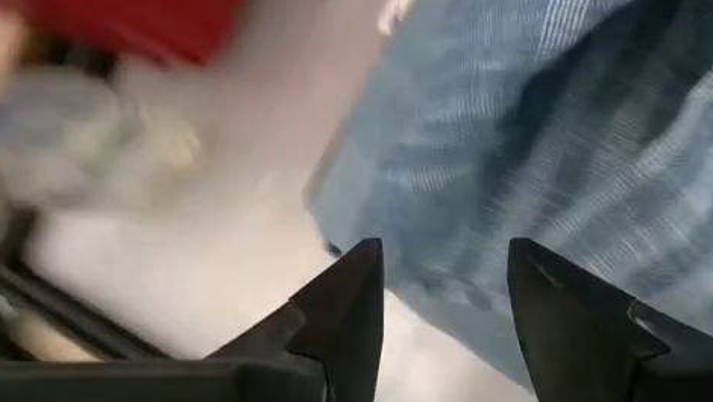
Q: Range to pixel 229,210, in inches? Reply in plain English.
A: Along the camera's viewing axis, pixel 229,210 is 14.3 inches out.
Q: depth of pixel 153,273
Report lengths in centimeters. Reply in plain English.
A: In camera coordinates, pixel 153,273 has a depth of 37.8 centimeters.
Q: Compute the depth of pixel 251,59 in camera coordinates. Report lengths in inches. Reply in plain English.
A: The z-distance from the camera to pixel 251,59 is 14.7 inches.
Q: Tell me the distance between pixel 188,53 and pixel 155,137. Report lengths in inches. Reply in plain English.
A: Measured in 3D, the distance from pixel 188,53 to pixel 155,137 is 2.5 inches.
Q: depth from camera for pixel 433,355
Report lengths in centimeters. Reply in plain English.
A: Measured from the camera, pixel 433,355 is 30.3 centimeters away.
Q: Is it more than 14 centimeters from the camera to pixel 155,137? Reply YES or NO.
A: YES
